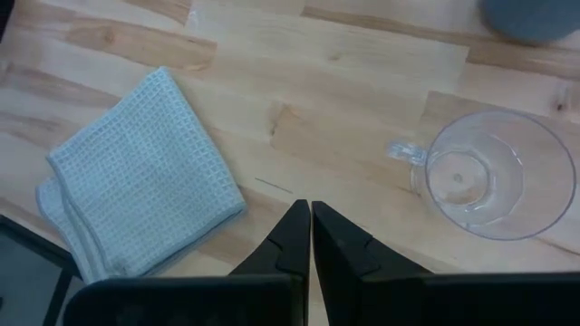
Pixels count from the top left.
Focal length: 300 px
| the handle located at (408, 152) lateral side vs the fingertips | right |
| Cam view up-or-down from the tool axis for the blue-grey handled mug located at (532, 21) | up |
| L/R of the blue-grey handled mug located at (532, 21) w.r.t. gripper | right |
| tool tip to the grey cloth located at (140, 195) along axis | 0.173 m |
